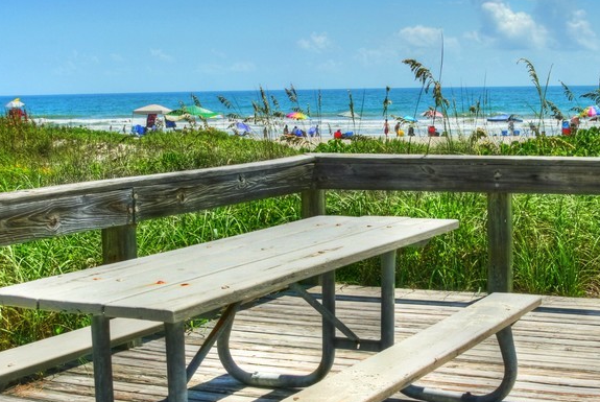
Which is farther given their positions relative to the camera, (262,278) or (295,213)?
(295,213)

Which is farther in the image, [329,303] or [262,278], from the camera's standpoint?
[329,303]

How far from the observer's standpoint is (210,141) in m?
11.6

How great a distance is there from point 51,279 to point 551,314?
3.55 meters

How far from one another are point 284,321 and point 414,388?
1.75 metres

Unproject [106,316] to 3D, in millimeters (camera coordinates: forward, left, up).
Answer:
(3097, 589, -354)

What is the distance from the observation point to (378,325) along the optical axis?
575 centimetres

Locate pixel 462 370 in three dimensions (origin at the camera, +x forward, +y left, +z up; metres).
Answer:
(4.86, -0.79, -0.82)

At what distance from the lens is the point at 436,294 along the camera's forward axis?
6.57 meters

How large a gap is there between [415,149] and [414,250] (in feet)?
5.23

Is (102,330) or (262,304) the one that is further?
(262,304)

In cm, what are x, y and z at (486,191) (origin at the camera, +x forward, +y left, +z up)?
(626, -116, 6)

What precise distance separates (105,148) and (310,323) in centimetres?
806

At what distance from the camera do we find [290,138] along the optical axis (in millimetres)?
8847

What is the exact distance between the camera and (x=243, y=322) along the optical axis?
6024 mm

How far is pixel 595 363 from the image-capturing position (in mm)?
4905

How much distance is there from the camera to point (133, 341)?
5.53 metres

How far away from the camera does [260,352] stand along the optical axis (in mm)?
5285

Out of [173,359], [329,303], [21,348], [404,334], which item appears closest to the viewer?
[173,359]

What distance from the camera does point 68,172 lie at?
8683mm

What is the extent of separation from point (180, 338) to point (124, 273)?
18.4 inches

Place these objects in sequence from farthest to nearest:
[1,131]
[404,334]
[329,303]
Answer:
[1,131] → [404,334] → [329,303]

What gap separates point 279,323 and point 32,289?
2953mm
